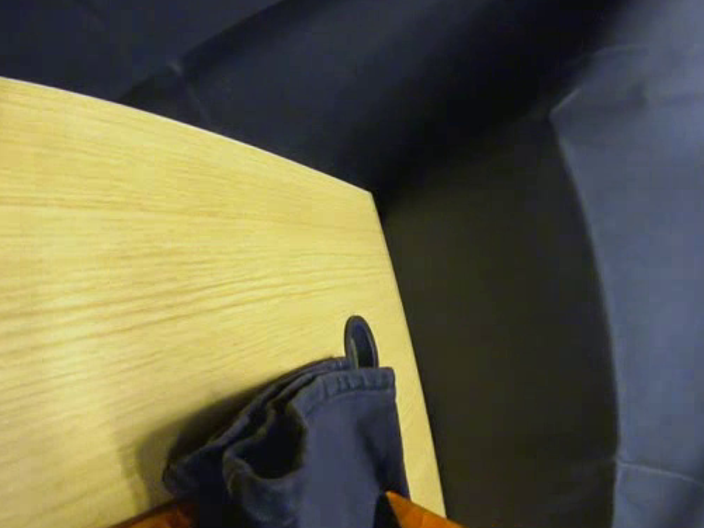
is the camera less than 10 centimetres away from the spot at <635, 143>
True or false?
false
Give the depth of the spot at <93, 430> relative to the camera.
10 centimetres
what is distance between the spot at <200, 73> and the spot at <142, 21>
10 centimetres
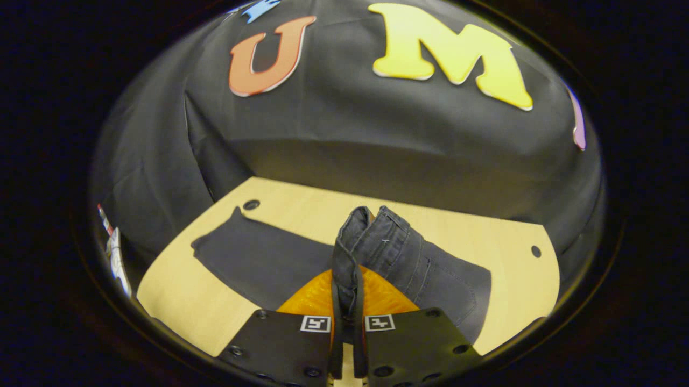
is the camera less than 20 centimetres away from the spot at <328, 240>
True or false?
false
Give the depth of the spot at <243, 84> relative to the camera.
32 centimetres
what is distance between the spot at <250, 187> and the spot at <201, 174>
26 centimetres
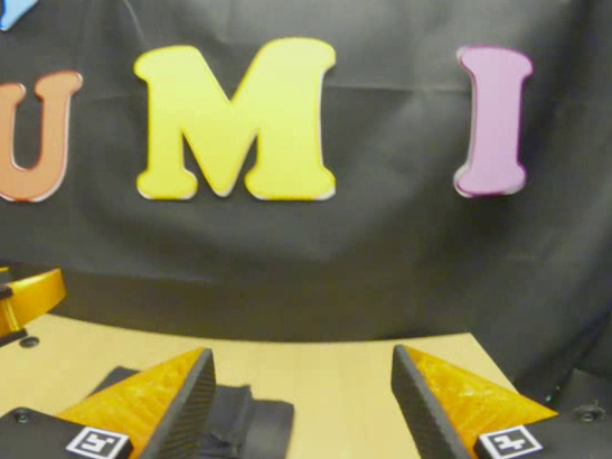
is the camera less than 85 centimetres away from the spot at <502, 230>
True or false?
true
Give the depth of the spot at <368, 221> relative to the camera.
61 centimetres
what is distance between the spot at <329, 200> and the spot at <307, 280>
17 centimetres
